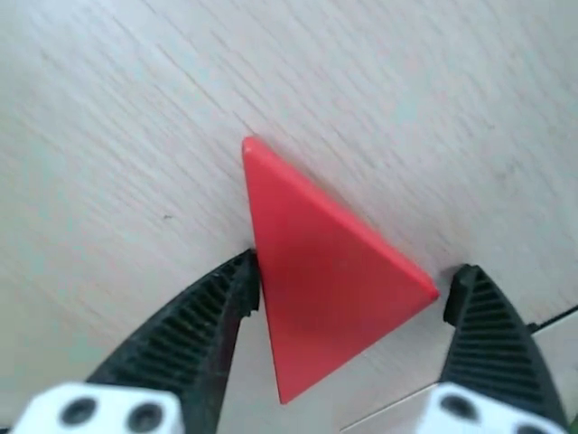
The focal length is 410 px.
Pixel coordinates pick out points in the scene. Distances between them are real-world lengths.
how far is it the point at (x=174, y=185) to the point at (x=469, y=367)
3.1 inches

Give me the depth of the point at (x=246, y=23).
3.5 inches

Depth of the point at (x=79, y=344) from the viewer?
5.5 inches

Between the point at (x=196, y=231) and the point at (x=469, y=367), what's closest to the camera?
the point at (x=469, y=367)

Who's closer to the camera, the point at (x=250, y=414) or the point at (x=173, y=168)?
the point at (x=173, y=168)

